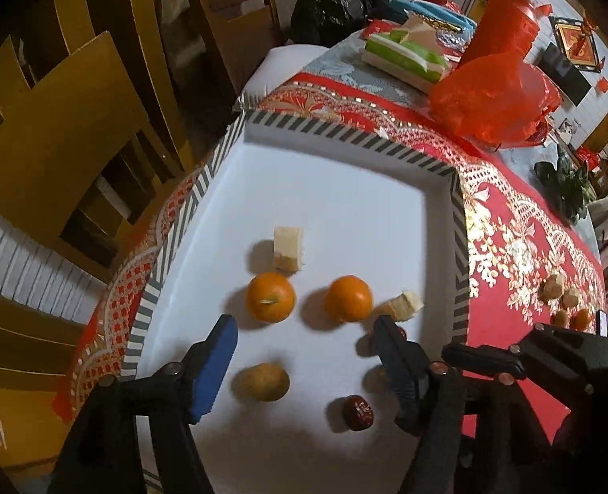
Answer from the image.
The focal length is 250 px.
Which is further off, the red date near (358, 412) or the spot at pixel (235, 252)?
the spot at pixel (235, 252)
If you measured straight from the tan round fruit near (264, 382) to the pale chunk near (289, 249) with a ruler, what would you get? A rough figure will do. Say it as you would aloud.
nine centimetres
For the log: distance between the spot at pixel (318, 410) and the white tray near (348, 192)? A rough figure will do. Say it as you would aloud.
eighteen centimetres
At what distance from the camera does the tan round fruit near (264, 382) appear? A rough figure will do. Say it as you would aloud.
thirteen centimetres
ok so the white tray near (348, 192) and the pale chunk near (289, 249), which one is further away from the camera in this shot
the white tray
